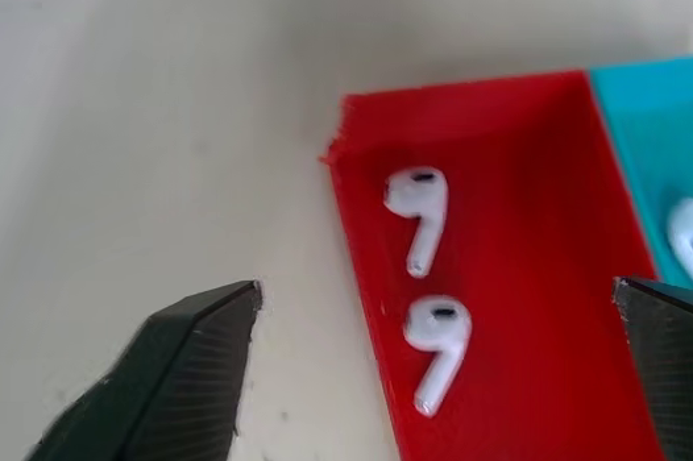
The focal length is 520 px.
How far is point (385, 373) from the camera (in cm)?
16.0
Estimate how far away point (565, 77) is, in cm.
16.8
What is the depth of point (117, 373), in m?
0.07
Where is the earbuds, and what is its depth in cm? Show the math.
Pixel: (418, 211)
Opposite edges: (416, 167), (416, 277)
Size in pixels = 277 - 167 = 110 px
True size ≈ 3.7 cm
Depth = focal length · true size / size in pixels = 520 · 3.7 / 110 = 17.5 cm
